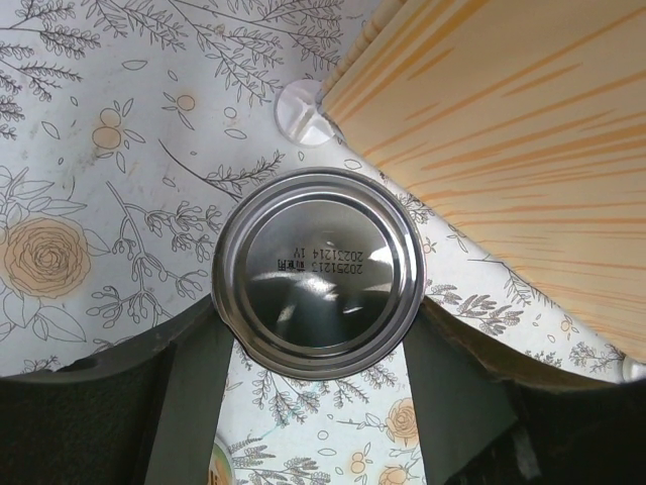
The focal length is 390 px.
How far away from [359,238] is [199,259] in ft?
0.39

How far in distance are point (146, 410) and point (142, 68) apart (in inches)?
6.96

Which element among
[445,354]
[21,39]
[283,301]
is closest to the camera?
[445,354]

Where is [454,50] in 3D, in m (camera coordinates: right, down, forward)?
(0.036, -0.055, 0.108)

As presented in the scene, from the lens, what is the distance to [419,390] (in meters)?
0.12

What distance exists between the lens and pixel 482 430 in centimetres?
7.0

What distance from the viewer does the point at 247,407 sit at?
21.8 centimetres

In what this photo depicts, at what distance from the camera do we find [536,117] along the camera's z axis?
0.11m

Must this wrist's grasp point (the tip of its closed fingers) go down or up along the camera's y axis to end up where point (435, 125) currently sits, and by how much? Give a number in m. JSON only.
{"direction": "up", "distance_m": 0.065}

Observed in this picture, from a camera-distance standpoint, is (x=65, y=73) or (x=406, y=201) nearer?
(x=65, y=73)

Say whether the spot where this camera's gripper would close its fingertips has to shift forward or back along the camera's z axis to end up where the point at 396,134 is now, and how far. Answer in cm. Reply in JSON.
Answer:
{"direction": "forward", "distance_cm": 2.5}

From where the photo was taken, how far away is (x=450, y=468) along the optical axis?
3.48 inches

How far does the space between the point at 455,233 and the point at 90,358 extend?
0.21 meters

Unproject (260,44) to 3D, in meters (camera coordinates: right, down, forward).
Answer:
(-0.034, -0.108, 0.207)

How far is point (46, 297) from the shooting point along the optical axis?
188 millimetres

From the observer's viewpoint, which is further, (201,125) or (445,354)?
(201,125)

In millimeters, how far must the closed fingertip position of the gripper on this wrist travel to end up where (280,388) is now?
98

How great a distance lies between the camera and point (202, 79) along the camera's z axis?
0.658 feet

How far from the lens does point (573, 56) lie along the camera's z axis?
89 mm

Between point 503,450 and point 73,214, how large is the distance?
20.4 centimetres

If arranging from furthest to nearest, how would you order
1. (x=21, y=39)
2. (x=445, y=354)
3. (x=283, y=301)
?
(x=21, y=39)
(x=283, y=301)
(x=445, y=354)

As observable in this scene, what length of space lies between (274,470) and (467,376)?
0.621ft

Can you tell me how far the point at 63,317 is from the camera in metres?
0.19

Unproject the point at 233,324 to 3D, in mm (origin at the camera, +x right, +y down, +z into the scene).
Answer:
(-27, 23, 116)

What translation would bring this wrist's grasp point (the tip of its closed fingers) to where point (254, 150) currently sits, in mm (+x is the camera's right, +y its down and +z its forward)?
(-34, -71, 61)

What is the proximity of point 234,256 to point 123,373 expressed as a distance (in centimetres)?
4.8
